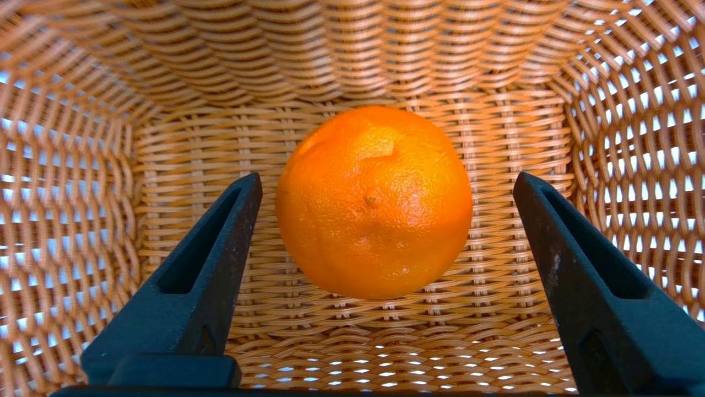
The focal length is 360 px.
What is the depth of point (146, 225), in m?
0.185
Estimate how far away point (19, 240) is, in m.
0.137
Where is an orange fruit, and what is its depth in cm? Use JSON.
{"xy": [375, 203], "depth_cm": 12.3}
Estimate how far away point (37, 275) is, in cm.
14.1
